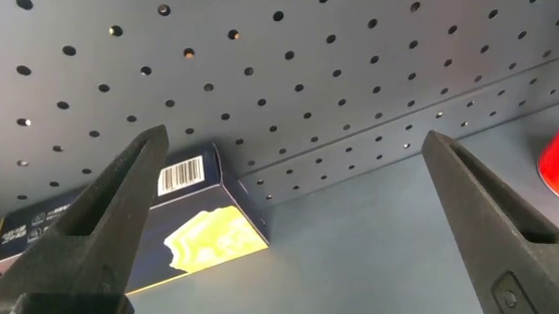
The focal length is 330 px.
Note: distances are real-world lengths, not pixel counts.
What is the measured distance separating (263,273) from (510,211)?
196 mm

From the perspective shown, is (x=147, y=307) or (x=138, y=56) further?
(x=147, y=307)

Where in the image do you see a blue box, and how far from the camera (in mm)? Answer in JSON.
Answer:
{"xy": [189, 215], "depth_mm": 211}

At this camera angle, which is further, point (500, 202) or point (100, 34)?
point (100, 34)

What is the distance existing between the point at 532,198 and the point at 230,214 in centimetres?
22.2

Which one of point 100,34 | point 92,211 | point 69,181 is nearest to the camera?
point 92,211

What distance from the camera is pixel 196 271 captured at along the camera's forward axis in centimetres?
27.3

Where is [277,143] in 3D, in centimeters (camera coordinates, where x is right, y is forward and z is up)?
(-0.1, 24.1, 0.9)

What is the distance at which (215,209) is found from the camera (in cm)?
21.3

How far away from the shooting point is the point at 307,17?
17.5 centimetres

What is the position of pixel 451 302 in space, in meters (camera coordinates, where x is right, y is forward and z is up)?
(0.107, 0.207, -0.091)

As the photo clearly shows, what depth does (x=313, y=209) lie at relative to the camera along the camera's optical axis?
280 millimetres

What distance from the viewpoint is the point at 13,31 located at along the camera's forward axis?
0.468 feet

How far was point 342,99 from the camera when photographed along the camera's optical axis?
0.739 feet

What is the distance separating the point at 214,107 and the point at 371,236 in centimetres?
14.8

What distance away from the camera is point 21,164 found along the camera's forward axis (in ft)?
0.651

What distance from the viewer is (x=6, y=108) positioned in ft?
0.552

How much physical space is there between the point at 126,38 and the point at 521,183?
0.288 meters
